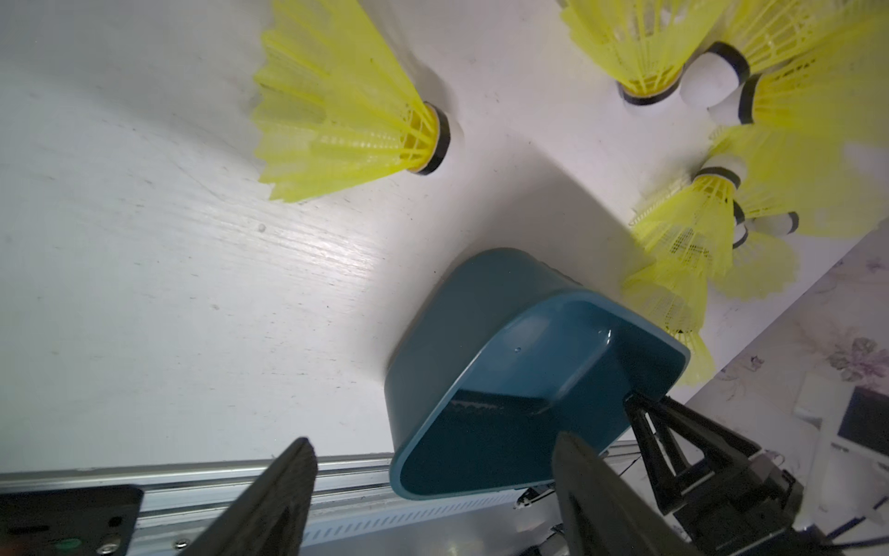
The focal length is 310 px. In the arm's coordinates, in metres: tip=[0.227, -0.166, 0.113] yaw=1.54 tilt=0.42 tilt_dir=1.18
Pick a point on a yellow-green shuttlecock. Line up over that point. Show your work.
Yellow-green shuttlecock: at (683, 230)
Spot straight below the gripper: (369, 269)
Gap right in the image ≈ 0.206 m
Gap up in the image ≈ -0.004 m
Image right, in the arm's axes = (cos(yaw), sin(yaw)) = (cos(1.54), sin(1.54)) = (0.031, 1.000)
Image up, in the arm's axes = (-sin(yaw), cos(yaw)) = (-1.000, 0.031)
Move = gap right · image right + gap up · image up = 0.206 · (0.031, 1.000) + (-0.004) · (-1.000, 0.031) = (0.010, 0.206) m
Target = tip + move = (0.227, -0.166) + (0.010, 0.206) = (0.237, 0.040) m
Distance to move = √(0.010² + 0.206²) = 0.206 m
Lined up to begin with (within 0.02 m)? 0.206 ≥ 0.02, so no
